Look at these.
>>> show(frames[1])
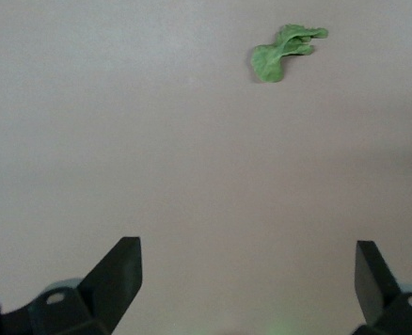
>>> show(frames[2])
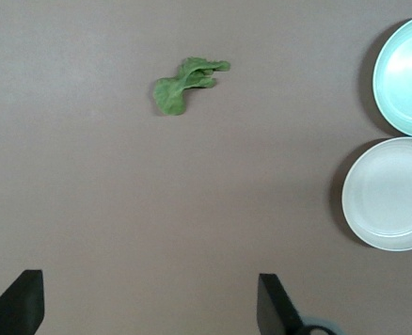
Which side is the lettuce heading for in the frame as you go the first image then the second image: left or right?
left
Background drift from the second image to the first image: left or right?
right
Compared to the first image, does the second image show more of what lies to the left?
no
